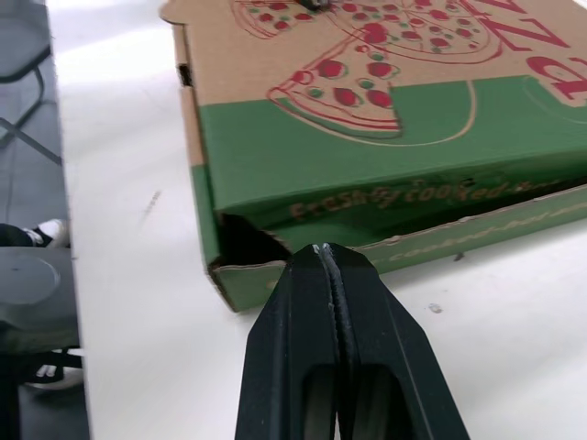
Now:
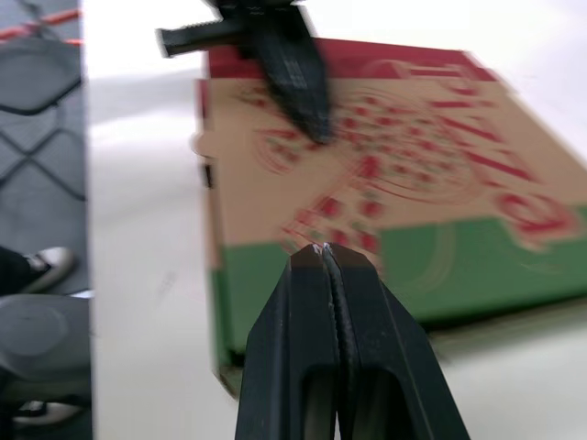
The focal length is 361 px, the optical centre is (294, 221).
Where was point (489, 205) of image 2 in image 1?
[514, 65]
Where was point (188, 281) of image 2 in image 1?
[175, 197]
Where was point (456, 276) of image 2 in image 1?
[484, 135]
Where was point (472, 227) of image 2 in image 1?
[499, 86]
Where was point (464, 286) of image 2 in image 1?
[495, 145]
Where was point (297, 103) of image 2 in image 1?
out of view
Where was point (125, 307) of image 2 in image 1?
[106, 228]
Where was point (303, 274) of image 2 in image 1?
on the gripper
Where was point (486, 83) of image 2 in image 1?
out of view
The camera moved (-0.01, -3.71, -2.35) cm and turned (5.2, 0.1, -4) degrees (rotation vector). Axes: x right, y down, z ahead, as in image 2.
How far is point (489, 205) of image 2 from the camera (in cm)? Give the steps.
In image 1: (514, 65)
Lens distortion: small
Corrected for the turn = (514, 65) rotated by (-5.2, -0.1, 4) degrees = (515, 118)
Shift in y = 118 - 205 = -87 px
Pixels from centre = 118 - 221 = -103 px
Depth = (focal length * move down - pixels from centre * move ahead) / shift = (361 * (-3.71) - (-103) * (-2.35)) / (-87) = (-1339.31 - 242.05) / (-87) = -1581.36 / (-87) = 18.2 cm
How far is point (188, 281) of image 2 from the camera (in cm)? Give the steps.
In image 1: (175, 197)
Lens distortion: small
Corrected for the turn = (175, 197) rotated by (-5.2, -0.1, 4) degrees = (175, 222)
Shift in y = 222 - 281 = -59 px
Pixels from centre = 222 - 221 = 1 px
Depth = (focal length * move down - pixels from centre * move ahead) / shift = (361 * (-3.71) - 1 * (-2.35)) / (-59) = (-1339.31 - (-2.35)) / (-59) = -1336.96 / (-59) = 22.7 cm
